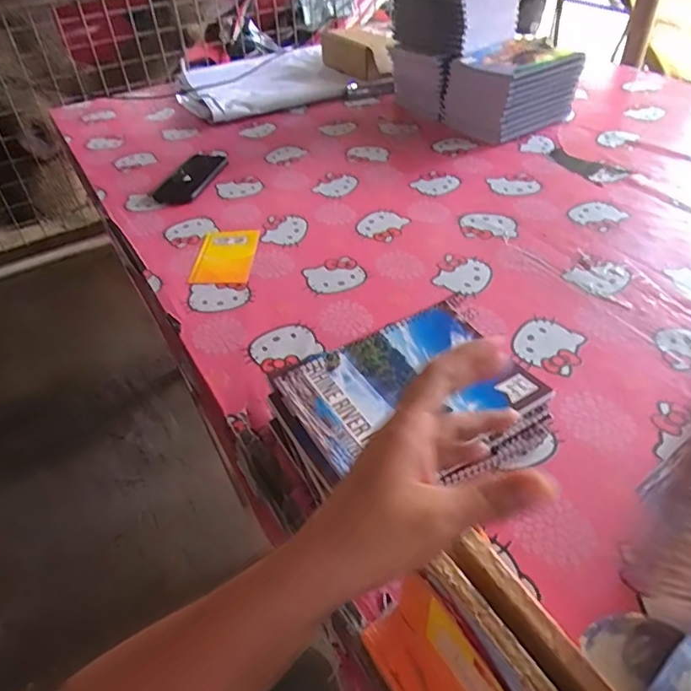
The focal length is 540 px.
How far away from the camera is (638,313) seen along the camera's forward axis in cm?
64.0

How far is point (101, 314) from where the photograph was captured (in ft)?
5.33

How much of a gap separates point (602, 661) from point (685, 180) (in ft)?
2.61

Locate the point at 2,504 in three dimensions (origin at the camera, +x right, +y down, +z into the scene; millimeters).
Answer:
(-985, 455, 1523)

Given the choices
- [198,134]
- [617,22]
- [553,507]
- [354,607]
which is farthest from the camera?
[617,22]

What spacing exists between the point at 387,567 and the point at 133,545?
4.573 ft

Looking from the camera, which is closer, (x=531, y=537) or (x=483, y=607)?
(x=483, y=607)

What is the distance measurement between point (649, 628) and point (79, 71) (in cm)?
156.3

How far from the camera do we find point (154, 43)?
1.41 meters

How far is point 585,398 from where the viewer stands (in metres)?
0.55

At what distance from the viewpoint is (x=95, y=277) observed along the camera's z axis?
149.9 centimetres

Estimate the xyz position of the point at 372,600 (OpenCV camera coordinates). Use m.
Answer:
(0.020, 0.189, 0.402)

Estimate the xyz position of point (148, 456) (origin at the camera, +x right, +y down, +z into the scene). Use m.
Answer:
(-0.591, 0.334, 1.606)

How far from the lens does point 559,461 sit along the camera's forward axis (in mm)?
492

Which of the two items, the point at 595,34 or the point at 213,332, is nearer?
the point at 213,332

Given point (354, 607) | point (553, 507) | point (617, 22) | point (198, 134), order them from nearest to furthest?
point (354, 607), point (553, 507), point (198, 134), point (617, 22)

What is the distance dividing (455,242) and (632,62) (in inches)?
44.58

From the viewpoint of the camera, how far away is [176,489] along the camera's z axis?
1.52 m

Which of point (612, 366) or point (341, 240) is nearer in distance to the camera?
point (612, 366)

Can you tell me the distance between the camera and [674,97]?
1.14 meters

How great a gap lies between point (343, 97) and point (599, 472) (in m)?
1.03

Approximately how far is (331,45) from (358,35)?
157mm

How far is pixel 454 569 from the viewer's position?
1.010 feet
